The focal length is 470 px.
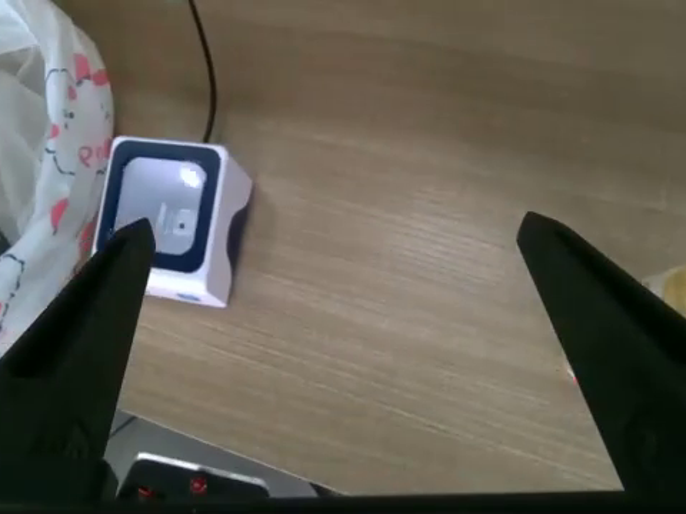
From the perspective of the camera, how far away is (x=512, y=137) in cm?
37.4

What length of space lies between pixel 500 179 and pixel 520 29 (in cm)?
13.5

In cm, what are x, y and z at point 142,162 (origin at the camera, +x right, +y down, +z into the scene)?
(-14.4, -6.8, 31.8)

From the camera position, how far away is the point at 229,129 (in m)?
0.39

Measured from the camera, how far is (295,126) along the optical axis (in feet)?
1.28

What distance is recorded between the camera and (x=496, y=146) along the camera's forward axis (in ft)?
1.22

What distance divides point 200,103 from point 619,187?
341 mm

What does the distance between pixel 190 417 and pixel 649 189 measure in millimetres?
375

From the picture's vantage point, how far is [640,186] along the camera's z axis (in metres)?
0.36

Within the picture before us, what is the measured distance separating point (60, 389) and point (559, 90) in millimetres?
407

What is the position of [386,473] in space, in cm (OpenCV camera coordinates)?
(2.9, 14.8, 32.1)

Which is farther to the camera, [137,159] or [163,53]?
[163,53]

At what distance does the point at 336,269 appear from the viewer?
0.36m

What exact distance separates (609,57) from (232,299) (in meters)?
0.35

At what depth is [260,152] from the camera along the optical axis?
1.266 feet

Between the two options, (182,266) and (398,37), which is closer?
(182,266)

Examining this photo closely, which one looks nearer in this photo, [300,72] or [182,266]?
[182,266]

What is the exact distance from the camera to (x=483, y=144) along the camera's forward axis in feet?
1.23

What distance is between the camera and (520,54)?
0.39 metres

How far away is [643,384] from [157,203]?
0.983 feet

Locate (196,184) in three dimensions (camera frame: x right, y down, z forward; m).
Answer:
(-0.102, -0.050, 0.313)
